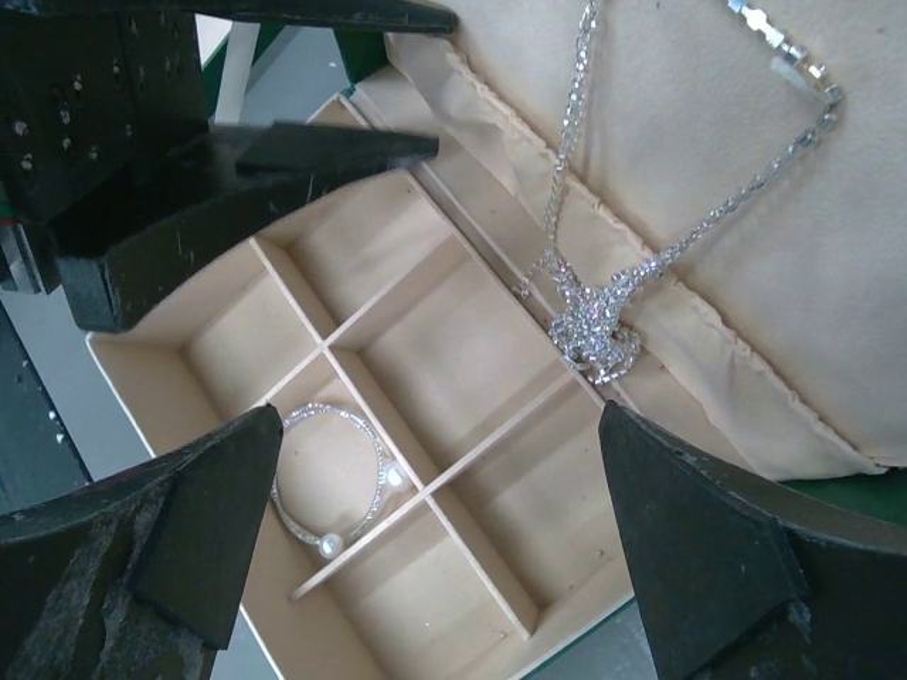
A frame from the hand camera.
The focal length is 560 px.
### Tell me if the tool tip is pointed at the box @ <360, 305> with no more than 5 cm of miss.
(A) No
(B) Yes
A

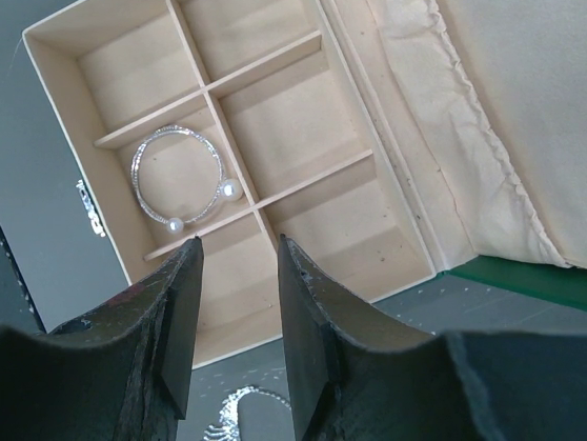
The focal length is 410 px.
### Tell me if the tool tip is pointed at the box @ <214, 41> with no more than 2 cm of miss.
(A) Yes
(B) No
B

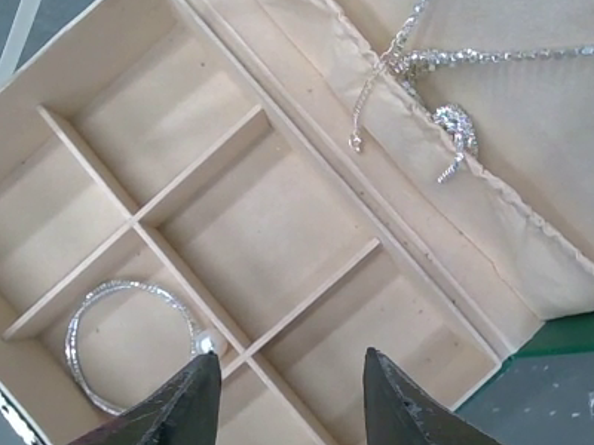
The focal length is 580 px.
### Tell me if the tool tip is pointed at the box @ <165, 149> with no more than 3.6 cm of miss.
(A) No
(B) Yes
A

